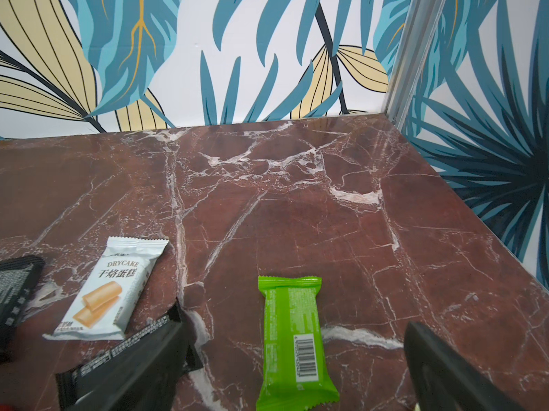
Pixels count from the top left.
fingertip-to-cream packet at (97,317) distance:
0.17 meters.
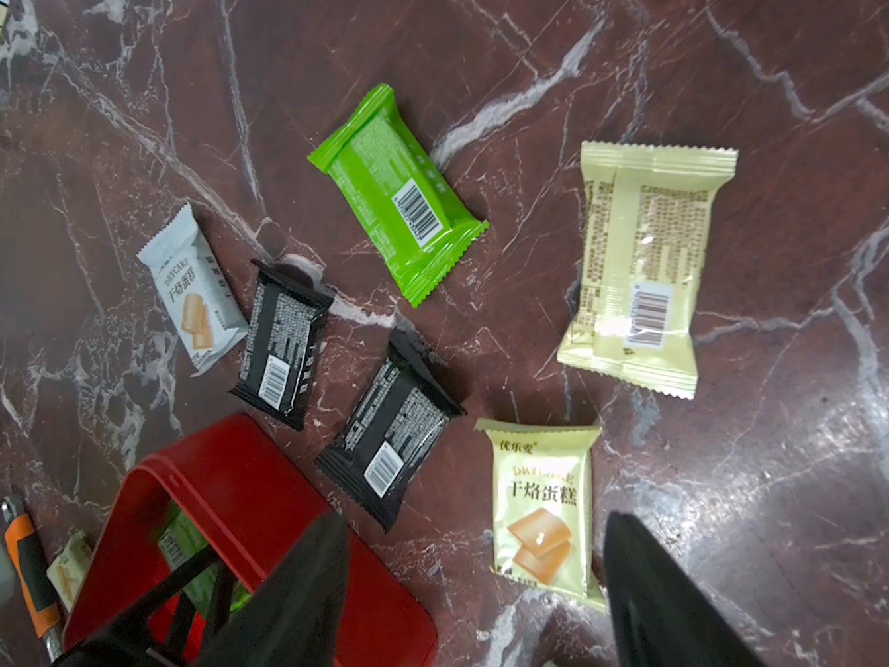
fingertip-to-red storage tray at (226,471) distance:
0.21 meters.
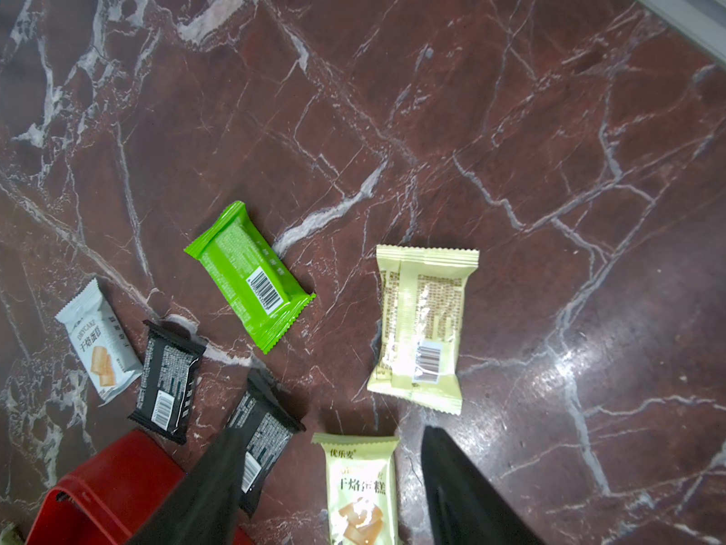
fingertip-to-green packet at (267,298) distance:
0.12 meters.
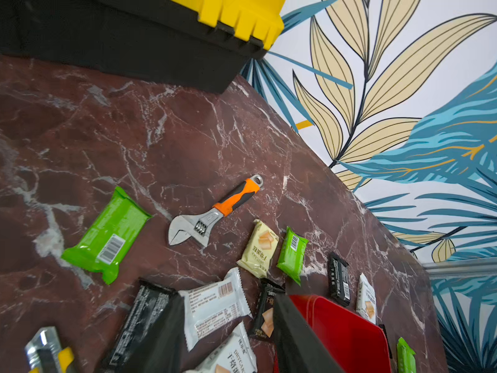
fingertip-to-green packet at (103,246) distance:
0.17 meters.
